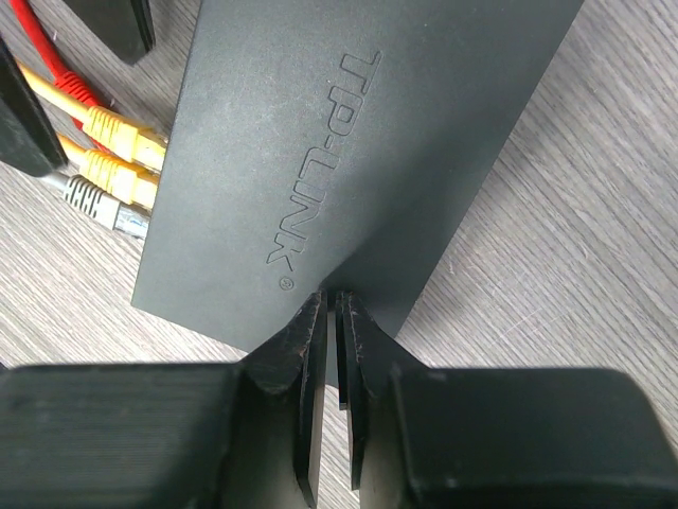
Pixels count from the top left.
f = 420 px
Question: Please report the distance between the lens and the spot at (199, 101). [millimetres] Number only.
Answer: 128

Question: How far away from the viewer does the spot at (387, 186) sit in millimetres? Number only.
Answer: 131

Question: What distance is there between the spot at (387, 186) and the spot at (537, 20) in millimetres? Number only.
Answer: 60

Question: How far away from the viewer does the spot at (537, 20) sit in millimetres? Number only.
Answer: 109

Question: What distance separates the spot at (139, 152) from the camera in millimetres? Number only.
Answer: 147

